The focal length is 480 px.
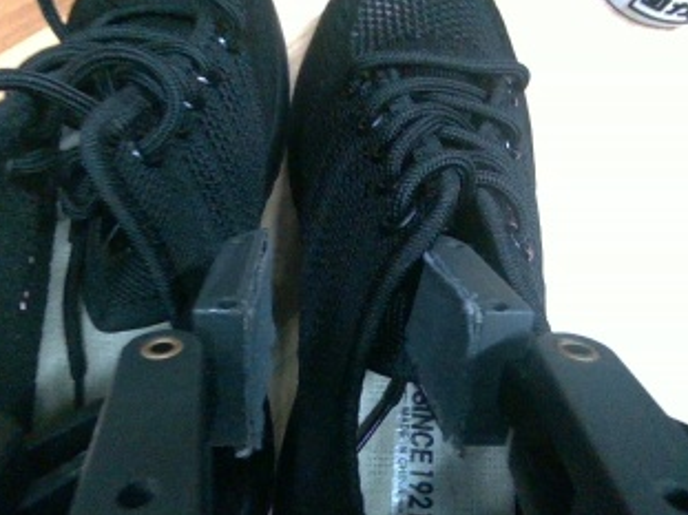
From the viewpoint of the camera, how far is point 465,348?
0.079m

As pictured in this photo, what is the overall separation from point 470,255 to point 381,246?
0.068 feet

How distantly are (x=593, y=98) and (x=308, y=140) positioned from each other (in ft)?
0.540

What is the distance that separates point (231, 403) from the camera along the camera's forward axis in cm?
7.8

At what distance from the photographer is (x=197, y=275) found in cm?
10.3

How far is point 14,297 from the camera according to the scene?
9.7 centimetres

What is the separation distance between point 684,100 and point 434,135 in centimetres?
20.6

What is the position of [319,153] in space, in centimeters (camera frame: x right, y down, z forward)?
(-0.9, -3.5, 16.1)

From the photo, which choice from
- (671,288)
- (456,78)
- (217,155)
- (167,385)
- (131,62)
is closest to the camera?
(167,385)

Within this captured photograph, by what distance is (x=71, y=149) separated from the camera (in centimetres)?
10.0

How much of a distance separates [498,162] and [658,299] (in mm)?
152

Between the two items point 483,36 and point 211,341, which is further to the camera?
point 483,36

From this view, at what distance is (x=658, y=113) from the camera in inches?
10.01

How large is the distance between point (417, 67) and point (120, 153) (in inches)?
3.74

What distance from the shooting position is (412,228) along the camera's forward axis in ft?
0.334

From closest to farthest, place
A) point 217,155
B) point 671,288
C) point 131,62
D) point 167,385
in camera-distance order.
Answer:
1. point 167,385
2. point 131,62
3. point 217,155
4. point 671,288

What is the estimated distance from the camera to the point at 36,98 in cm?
8.9

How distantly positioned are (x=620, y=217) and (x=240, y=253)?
20.5 centimetres

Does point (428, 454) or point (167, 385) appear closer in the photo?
point (167, 385)

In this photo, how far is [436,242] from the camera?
0.330ft

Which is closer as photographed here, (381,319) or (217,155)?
(381,319)

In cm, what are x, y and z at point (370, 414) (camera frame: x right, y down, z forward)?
(0.9, 5.5, 17.0)

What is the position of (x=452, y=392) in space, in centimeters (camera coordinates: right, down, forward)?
(1.8, 2.3, 8.4)
